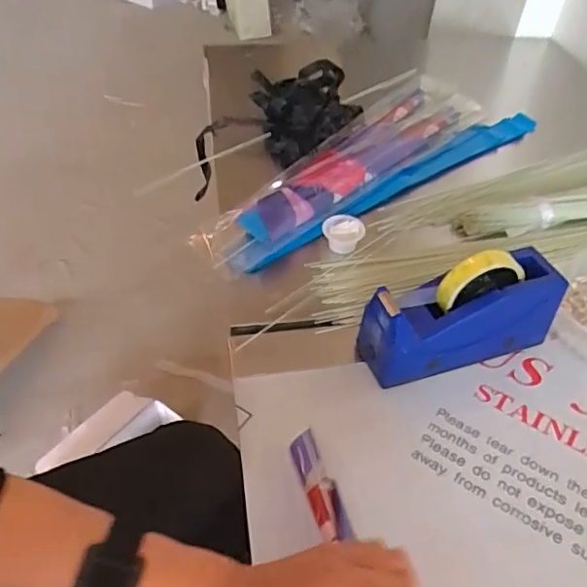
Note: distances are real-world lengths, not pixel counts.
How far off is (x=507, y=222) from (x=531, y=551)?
0.430 meters

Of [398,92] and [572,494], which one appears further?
[398,92]

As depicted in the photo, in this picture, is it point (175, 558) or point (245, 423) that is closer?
point (175, 558)

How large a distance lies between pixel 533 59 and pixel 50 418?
1.285 m

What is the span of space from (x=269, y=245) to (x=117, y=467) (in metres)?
0.332

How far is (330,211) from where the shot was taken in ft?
2.459

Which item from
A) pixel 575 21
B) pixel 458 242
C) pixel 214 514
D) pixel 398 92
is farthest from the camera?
pixel 575 21

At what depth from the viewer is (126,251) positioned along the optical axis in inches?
51.90

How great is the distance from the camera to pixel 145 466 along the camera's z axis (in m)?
0.486

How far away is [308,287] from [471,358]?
207 mm

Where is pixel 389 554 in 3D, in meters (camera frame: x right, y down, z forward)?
(0.059, 0.160, 0.341)

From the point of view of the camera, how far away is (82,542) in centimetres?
32.3

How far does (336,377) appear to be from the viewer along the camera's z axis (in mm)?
587

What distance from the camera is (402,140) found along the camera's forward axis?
2.899ft

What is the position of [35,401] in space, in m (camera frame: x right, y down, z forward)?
(-0.502, 0.211, 1.078)

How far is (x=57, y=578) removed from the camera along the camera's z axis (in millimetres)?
312

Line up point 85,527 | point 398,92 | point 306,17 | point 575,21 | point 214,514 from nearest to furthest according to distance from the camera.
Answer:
point 85,527 < point 214,514 < point 398,92 < point 575,21 < point 306,17

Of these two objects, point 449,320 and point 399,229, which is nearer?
point 449,320

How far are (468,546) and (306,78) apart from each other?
75.3 cm

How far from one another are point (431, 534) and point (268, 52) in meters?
1.060

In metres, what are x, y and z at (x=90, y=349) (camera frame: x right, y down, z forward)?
(-0.414, 0.114, 1.133)

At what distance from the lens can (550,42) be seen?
1.228 meters

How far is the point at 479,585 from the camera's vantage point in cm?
44.6
